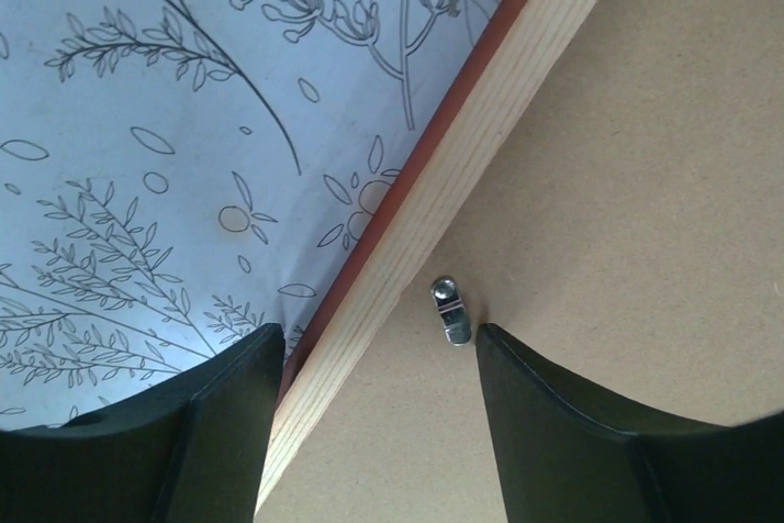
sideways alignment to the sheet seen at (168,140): 6 centimeters to the left.
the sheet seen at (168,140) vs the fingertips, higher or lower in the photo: Higher.
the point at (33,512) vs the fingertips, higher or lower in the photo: Lower.
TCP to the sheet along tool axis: 2 centimeters.
